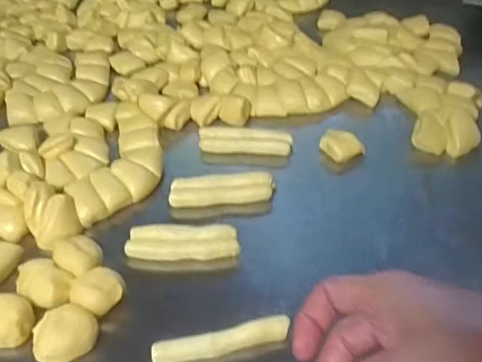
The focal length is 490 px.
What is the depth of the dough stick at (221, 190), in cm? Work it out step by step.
Edge pixels: (168, 194), (275, 186)
Actual size: about 11.1 cm
Apparent size = sqrt((275 - 168)^2 + (194 - 186)^2) = 107 px
Distance = focal length * actual size / apparent size = 490 * 11.1 / 107 = 50.8 cm
